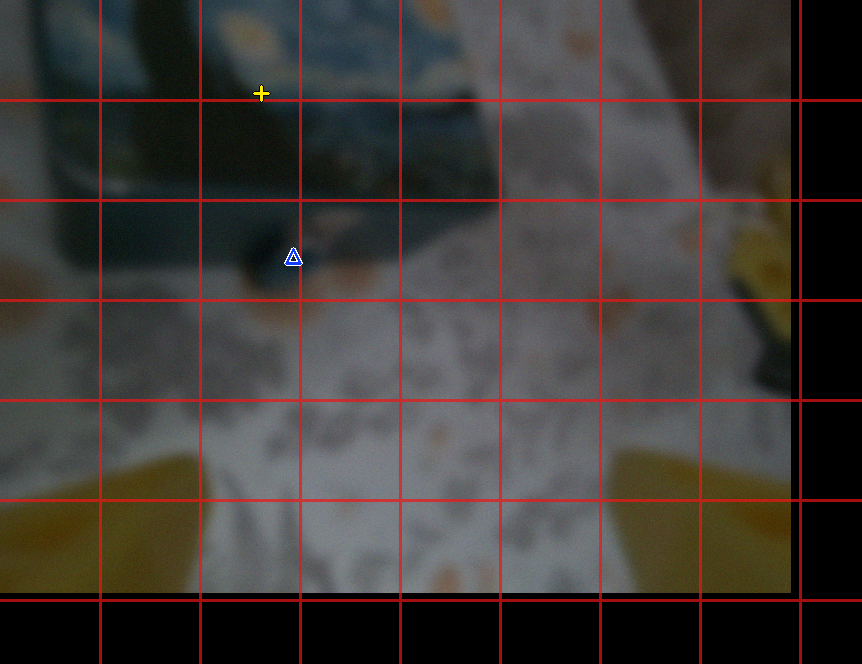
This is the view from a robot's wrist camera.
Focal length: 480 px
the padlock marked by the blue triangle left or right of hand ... left
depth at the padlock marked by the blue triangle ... 201 mm
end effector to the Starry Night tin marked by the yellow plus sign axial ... 106 mm
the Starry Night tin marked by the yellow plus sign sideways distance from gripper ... 49 mm left
